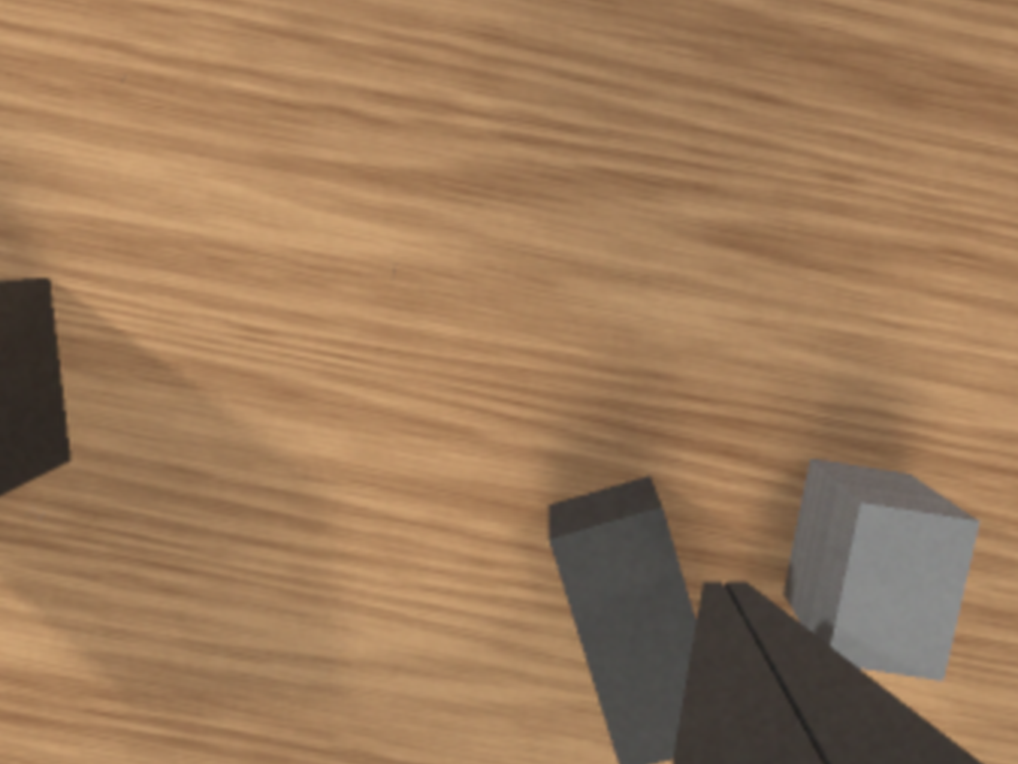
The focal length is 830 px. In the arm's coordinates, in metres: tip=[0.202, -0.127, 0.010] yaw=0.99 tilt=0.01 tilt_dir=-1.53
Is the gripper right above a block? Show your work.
Block: pixel (626, 614)
Spot straight below the gripper: (692, 541)
Error right in the picture: about -0.019 m
Error up in the picture: about -0.008 m
Picture right, in the arm's axes = (cos(yaw), sin(yaw)) = (cos(0.99), sin(0.99)) = (0.549, 0.836)
Picture up, in the arm's axes = (-sin(yaw), cos(yaw)) = (-0.836, 0.549)
Move = error right * picture right + error up * picture up = -0.019 * (0.549, 0.836) + (-0.008) * (-0.836, 0.549) = (-0.004, -0.020) m
Target = tip + move = (0.202, -0.127) + (-0.004, -0.020) = (0.198, -0.147) m
Distance to move = sqrt((-0.004)^2 + (-0.020)^2) = 0.02040 m
Lined up (within 0.02 m)? 0.02040 >= 0.02, so no
